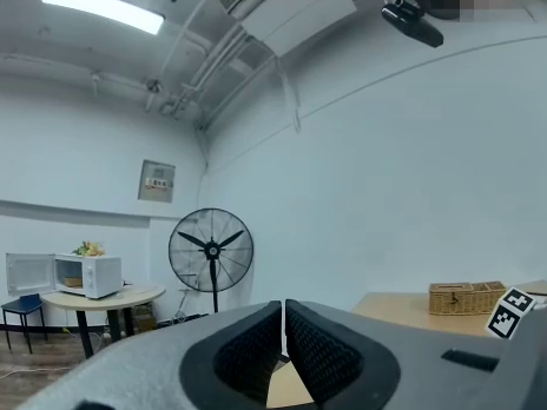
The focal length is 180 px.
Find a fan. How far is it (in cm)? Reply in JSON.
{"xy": [209, 245], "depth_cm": 150.8}
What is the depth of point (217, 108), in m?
2.233
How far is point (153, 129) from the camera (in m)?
2.090
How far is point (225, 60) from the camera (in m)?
1.575
